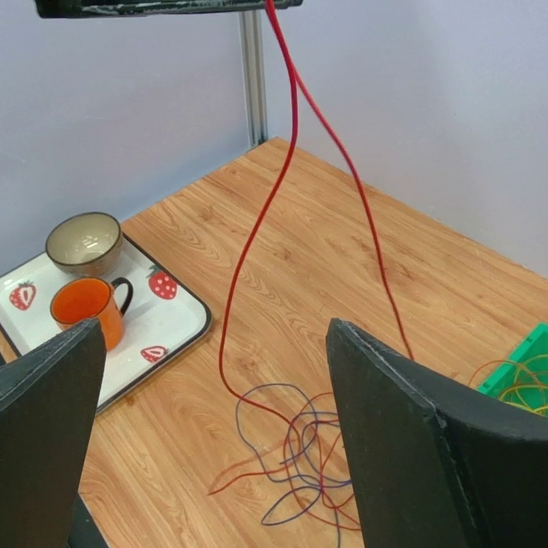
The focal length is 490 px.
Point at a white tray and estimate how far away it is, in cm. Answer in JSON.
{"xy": [167, 322], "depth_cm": 76.2}
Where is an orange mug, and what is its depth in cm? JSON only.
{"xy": [82, 301], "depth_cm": 75.0}
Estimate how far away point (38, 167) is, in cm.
85.6
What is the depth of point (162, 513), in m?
0.57
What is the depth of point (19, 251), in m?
0.92
